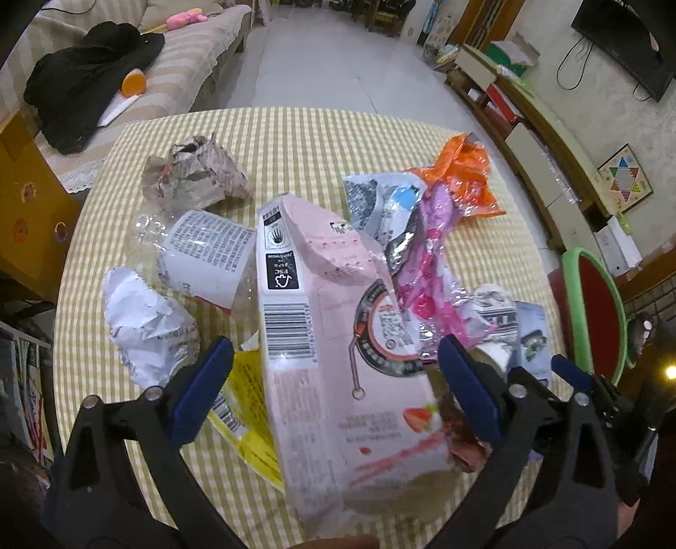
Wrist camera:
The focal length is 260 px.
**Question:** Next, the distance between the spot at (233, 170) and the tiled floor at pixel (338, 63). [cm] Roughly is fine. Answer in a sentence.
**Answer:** The 3D distance between the spot at (233, 170) and the tiled floor at pixel (338, 63) comes to 169 cm.

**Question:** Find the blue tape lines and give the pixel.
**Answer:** I can't find the blue tape lines in this picture.

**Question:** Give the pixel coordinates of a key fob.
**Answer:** I don't see the key fob anywhere in the frame.

